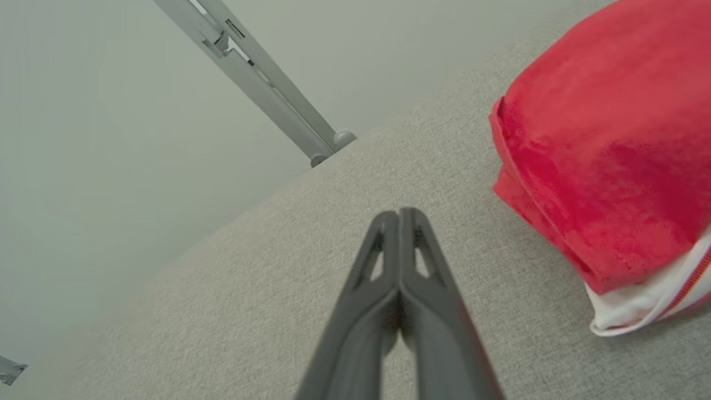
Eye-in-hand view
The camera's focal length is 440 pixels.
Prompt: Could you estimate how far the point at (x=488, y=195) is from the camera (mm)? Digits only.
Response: 284

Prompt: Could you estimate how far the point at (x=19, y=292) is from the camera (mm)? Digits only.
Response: 1009

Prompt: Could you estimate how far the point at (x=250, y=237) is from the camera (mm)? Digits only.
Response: 463

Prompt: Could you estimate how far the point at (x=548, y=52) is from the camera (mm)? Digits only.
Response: 231

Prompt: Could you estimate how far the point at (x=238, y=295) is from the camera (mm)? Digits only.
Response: 392

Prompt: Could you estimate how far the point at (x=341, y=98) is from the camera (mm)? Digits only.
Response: 776

